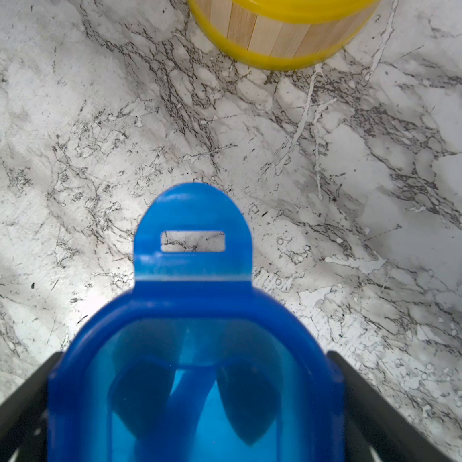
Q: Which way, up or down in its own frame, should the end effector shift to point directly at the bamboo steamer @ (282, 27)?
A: up
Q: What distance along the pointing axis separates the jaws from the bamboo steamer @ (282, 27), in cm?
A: 15.3
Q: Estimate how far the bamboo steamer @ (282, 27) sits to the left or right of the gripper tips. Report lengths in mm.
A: right 56
